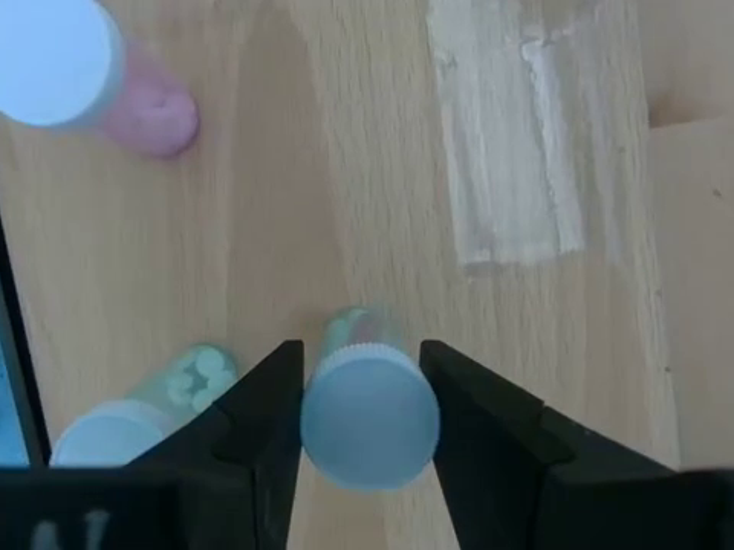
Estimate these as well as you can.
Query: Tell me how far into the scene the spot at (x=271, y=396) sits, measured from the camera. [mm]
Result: 75 millimetres
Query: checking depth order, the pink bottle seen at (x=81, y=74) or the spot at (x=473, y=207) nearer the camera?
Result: the pink bottle seen at (x=81, y=74)
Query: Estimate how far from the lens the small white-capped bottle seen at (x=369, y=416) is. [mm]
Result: 87 millimetres
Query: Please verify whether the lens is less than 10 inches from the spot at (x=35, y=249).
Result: yes
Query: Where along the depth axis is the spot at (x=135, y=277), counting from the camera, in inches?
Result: 5.8 inches
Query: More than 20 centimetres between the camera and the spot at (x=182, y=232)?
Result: no
